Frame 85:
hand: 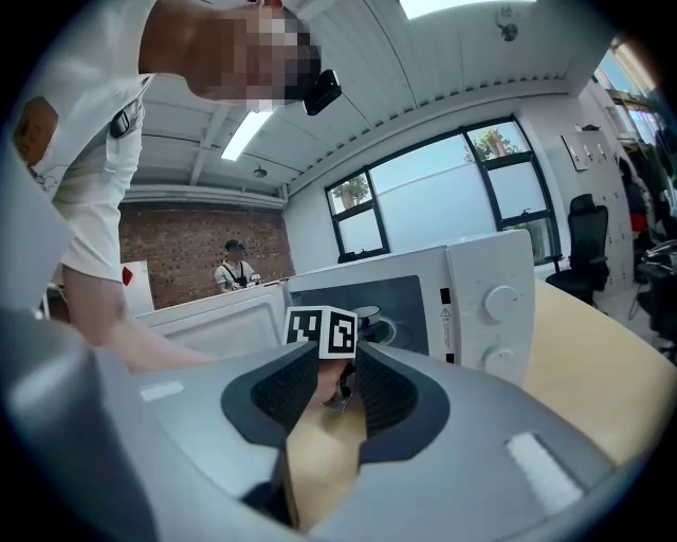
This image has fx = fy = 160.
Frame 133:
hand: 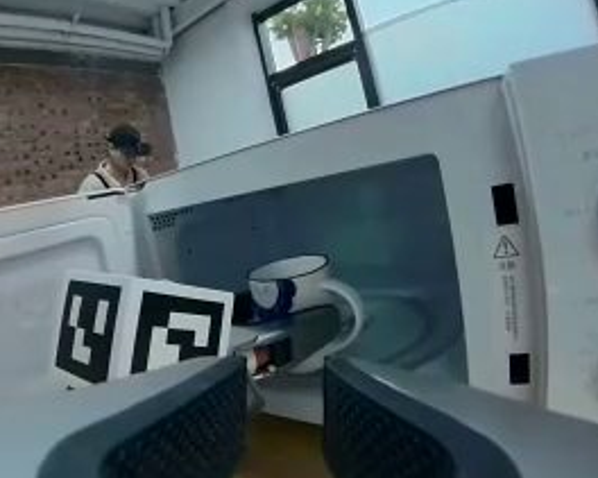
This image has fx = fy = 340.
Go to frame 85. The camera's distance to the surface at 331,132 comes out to 6 ft.
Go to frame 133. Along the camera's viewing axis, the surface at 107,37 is 8 ft out.
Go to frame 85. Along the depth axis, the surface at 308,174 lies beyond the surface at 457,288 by 9 ft.
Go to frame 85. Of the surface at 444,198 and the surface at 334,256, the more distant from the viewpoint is the surface at 334,256.
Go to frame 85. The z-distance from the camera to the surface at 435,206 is 7 ft.
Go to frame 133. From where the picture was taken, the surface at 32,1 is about 6 ft away.
